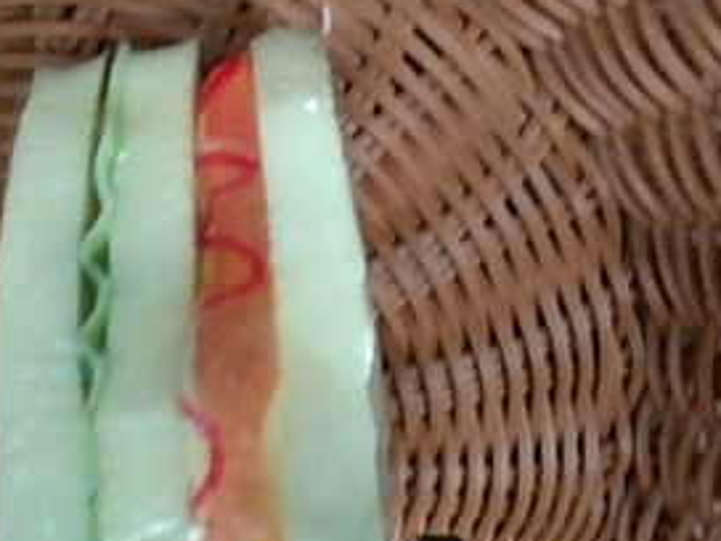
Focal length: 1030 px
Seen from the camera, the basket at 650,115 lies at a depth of 0.170 meters.
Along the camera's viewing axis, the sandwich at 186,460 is 0.124 meters out.
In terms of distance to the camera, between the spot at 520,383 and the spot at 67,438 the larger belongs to the spot at 520,383.
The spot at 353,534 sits 0.124 meters from the camera.
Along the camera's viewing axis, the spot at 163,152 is 0.146 meters out.
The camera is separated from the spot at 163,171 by 0.144 meters.
